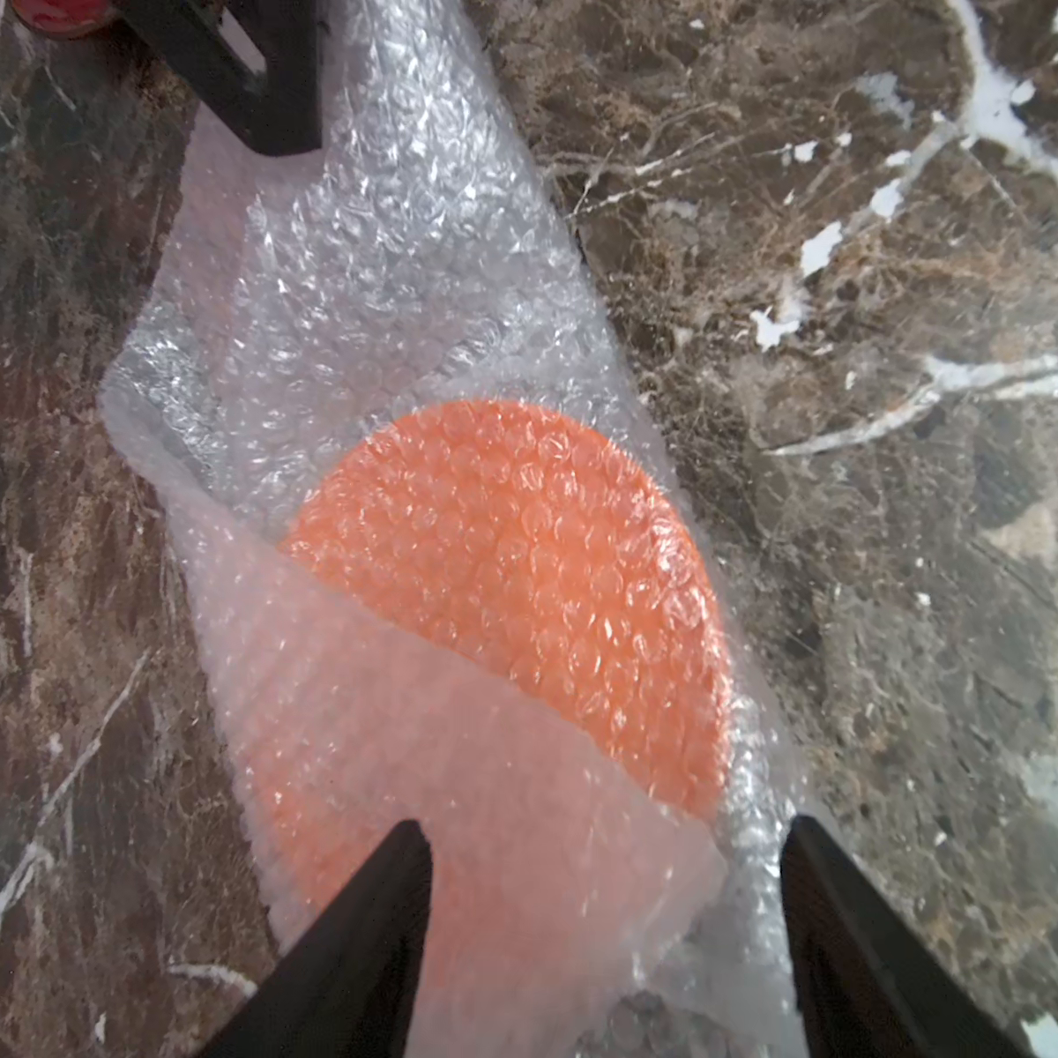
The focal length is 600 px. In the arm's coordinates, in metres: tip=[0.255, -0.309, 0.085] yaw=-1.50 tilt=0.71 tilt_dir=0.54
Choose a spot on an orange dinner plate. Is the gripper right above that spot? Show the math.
Orange dinner plate: at (522, 568)
Going straight down, the gripper lands at: (677, 773)
Error right in the picture ≈ -0.040 m
Error up in the picture ≈ 0.046 m
Picture right, in the arm's axes = (cos(yaw), sin(yaw)) = (cos(-1.50), sin(-1.50)) = (0.071, -0.997)
Picture up, in the arm's axes = (-sin(yaw), cos(yaw)) = (0.997, 0.071)
Move = error right × picture right + error up × picture up = -0.040 × (0.071, -0.997) + 0.046 × (0.997, 0.071) = (0.043, 0.043) m
New position = tip + move = (0.255, -0.309) + (0.043, 0.043) = (0.298, -0.266) m
Distance to move = √(0.043² + 0.043²) = 0.061 m
Lined up (within 0.02 m)? 0.061 ≥ 0.02, so no
